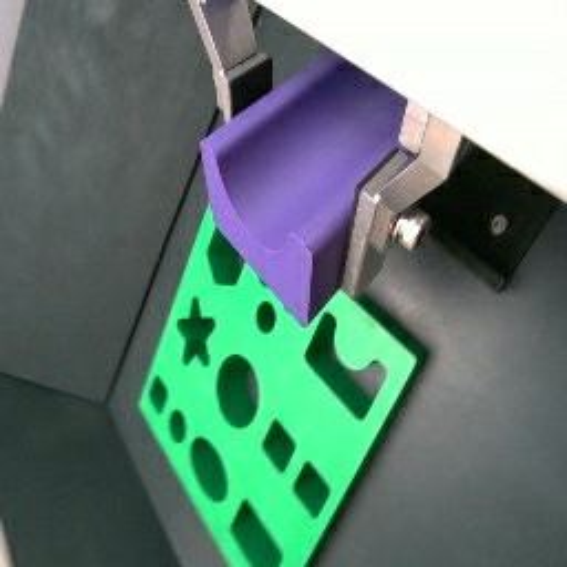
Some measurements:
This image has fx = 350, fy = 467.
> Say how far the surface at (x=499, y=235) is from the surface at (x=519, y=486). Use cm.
Approx. 13.9 cm
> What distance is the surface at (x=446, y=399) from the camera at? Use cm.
Approx. 27.9 cm
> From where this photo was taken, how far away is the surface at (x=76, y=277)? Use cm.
Approx. 45.8 cm
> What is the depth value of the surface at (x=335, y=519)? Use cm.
Approx. 32.6 cm
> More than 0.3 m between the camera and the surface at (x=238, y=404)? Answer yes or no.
Yes
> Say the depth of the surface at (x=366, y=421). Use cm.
Approx. 26.5 cm
